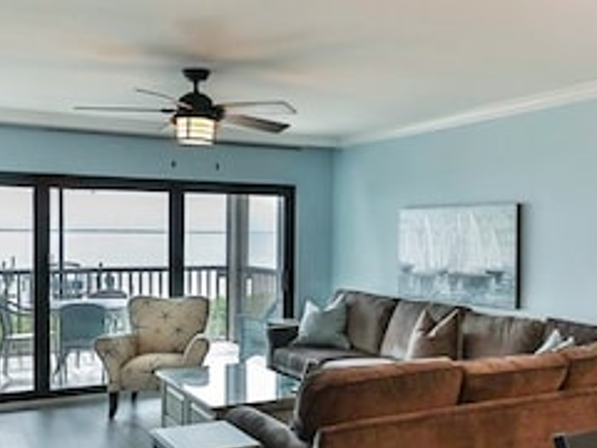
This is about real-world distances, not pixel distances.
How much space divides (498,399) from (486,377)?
0.12 meters

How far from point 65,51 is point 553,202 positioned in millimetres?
3314

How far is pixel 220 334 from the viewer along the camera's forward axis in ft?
25.0

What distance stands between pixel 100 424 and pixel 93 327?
4.06 ft

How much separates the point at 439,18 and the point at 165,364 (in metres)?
3.78

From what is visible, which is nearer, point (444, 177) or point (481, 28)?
point (481, 28)

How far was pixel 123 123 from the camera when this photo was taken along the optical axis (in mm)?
6649

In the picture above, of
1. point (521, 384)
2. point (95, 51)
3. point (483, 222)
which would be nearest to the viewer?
point (521, 384)

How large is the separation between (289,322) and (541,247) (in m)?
2.94

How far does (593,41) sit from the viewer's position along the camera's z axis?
3.73 metres

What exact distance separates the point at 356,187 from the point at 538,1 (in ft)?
14.8

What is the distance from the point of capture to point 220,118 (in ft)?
14.5

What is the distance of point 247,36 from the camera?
12.6 feet

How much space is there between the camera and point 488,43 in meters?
3.85

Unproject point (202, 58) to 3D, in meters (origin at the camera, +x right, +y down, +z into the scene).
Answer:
(-0.53, -0.93, 4.31)

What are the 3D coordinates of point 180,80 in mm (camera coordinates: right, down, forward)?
(-744, -911, 4895)

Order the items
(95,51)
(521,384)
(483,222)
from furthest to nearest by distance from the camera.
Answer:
1. (483,222)
2. (95,51)
3. (521,384)

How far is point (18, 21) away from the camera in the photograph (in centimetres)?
369

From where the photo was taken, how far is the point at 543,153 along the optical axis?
5.20 m

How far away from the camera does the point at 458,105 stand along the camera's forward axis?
5660mm

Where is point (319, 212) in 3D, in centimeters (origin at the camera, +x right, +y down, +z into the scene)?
(26, -10, 792)

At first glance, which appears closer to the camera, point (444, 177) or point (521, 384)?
point (521, 384)
